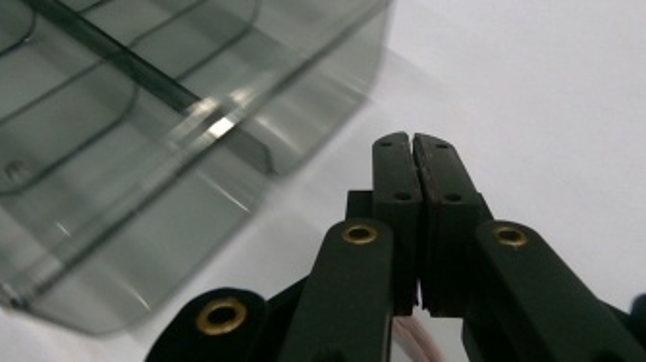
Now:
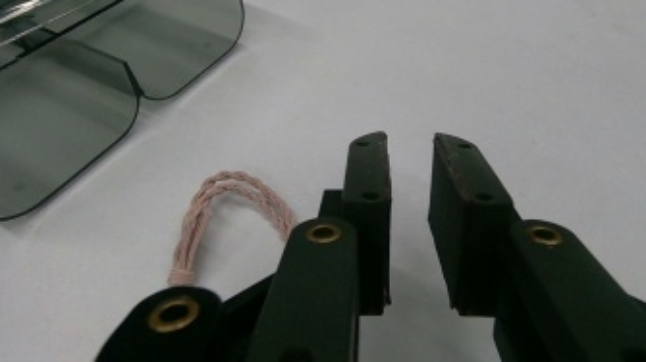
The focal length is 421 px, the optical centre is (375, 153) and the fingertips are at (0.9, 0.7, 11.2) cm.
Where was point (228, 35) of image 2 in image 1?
[360, 89]
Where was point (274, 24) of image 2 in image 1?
[402, 71]
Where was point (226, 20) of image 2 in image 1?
[362, 70]
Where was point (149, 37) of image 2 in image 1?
[301, 97]
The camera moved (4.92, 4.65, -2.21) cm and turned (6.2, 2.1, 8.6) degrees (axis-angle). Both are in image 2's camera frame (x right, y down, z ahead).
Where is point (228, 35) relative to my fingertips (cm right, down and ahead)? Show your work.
Same point in image 1: (360, 89)
Lens distortion: small
Without the rotation = (360, 89) rotated by (-6.2, -2.1, -8.6) degrees = (339, 139)
Shift in x = 339 - 228 = 111 px
Pixels from centre = 339 - 375 = -36 px
Depth = (focal length * move right - pixels from centre * move ahead) / shift = (421 * 4.92 - (-36) * (-2.21)) / 111 = (2071.32 - 79.56) / 111 = 1991.76 / 111 = 17.9 cm
Right of the camera = (x - centre x) * depth / focal length = (228 - 375) * 17.9 / 421 = -6.3 cm
Down from the camera = (y - centre y) * depth / focal length = (35 - 153) * 17.9 / 421 = -5.0 cm
From the fingertips = (right, down, depth) - fingertips = (-6.3, -5.0, 17.9) - (0.9, 0.7, 11.2) = (-7.2, -5.7, 6.7) cm
Would the fingertips close on that exact spot? no
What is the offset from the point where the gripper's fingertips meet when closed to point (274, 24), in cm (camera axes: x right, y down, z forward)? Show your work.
Same point in image 1: (402, 71)
Lens distortion: small
Without the rotation = (402, 71) rotated by (-6.2, -2.1, -8.6) degrees = (377, 115)
Shift in x = 377 - 274 = 103 px
Pixels from centre = 377 - 375 = 2 px
Depth = (focal length * move right - pixels from centre * move ahead) / shift = (421 * 4.92 - 2 * (-2.21)) / 103 = (2071.32 - (-4.42)) / 103 = 2075.74 / 103 = 20.2 cm
Right of the camera = (x - centre x) * depth / focal length = (274 - 375) * 20.2 / 421 = -4.8 cm
Down from the camera = (y - centre y) * depth / focal length = (24 - 153) * 20.2 / 421 = -6.2 cm
From the fingertips = (right, down, depth) - fingertips = (-4.8, -6.2, 20.2) - (0.9, 0.7, 11.2) = (-5.7, -6.9, 9.0) cm
Would the fingertips close on that exact spot? no
